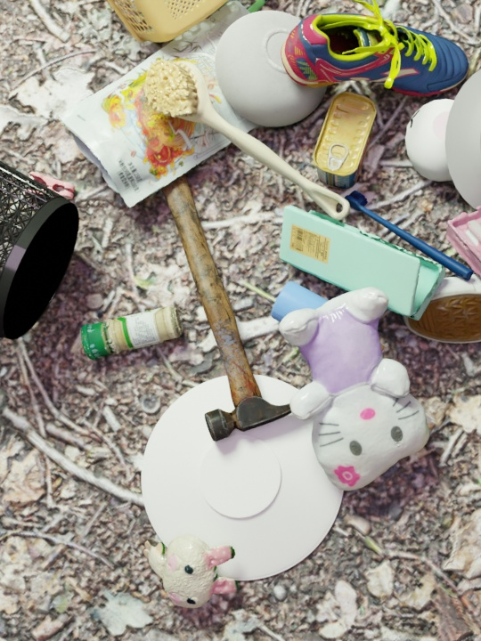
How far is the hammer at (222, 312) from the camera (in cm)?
93.2
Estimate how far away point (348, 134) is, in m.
0.926
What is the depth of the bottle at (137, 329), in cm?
92.9
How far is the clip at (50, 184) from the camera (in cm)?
96.8
